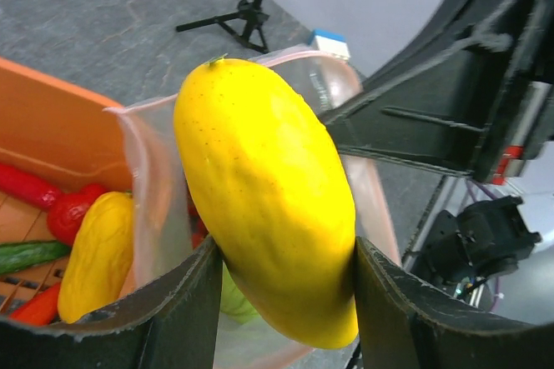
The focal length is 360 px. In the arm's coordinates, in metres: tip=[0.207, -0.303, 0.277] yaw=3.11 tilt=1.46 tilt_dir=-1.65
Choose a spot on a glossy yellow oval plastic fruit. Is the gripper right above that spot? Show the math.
Glossy yellow oval plastic fruit: pixel (264, 171)
Going straight down, the gripper lands at: (288, 245)
Gap right in the image ≈ -0.025 m
Gap up in the image ≈ -0.003 m
Image right, in the arm's axes = (cos(yaw), sin(yaw)) = (cos(3.11), sin(3.11)) = (-1.000, 0.032)
Image up, in the arm's axes = (-sin(yaw), cos(yaw)) = (-0.032, -1.000)
Move = gap right × image right + gap up × image up = -0.025 × (-1.000, 0.032) + (-0.003) × (-0.032, -1.000) = (0.025, 0.002) m
Goal = tip + move = (0.207, -0.303) + (0.025, 0.002) = (0.232, -0.301) m
Length of the move = √(0.025² + 0.002²) = 0.025 m
Lined up (within 0.02 m)? 0.025 ≥ 0.02, so no
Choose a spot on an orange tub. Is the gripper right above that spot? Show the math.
Orange tub: pixel (16, 117)
Going straight down, the gripper lands at: (288, 245)
Gap right in the image ≈ -0.177 m
Gap up in the image ≈ 0.142 m
Image right, in the arm's axes = (cos(yaw), sin(yaw)) = (cos(3.11), sin(3.11)) = (-1.000, 0.032)
Image up, in the arm's axes = (-sin(yaw), cos(yaw)) = (-0.032, -1.000)
Move = gap right × image right + gap up × image up = -0.177 × (-1.000, 0.032) + 0.142 × (-0.032, -1.000) = (0.172, -0.148) m
Goal = tip + move = (0.207, -0.303) + (0.172, -0.148) = (0.379, -0.451) m
Length of the move = √(0.172² + (-0.148)²) = 0.227 m
Lined up (within 0.02 m)? 0.227 ≥ 0.02, so no
